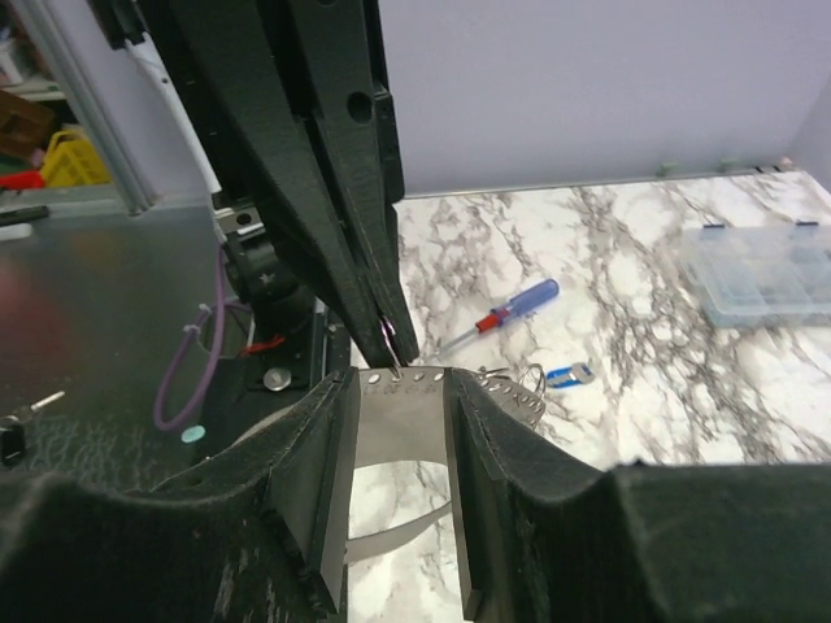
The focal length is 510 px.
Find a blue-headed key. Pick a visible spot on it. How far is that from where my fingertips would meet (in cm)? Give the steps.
Where the fingertips would meet: at (399, 382), depth ≈ 14.9 cm
Blue-headed key: at (570, 377), depth ≈ 54.8 cm
Ahead = object depth − fingertip depth = 54.8 − 14.9 = 39.9 cm
Right of the fingertips ≈ 16.9 cm
Down from the fingertips ≈ 4.7 cm
Distance = √(ahead² + right² + down²) = √(39.9² + 16.9² + 4.7²) = 43.6 cm
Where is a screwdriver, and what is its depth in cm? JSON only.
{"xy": [513, 312], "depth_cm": 59.6}
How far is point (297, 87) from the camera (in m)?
0.161
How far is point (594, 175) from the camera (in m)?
0.832
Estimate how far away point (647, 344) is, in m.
0.572
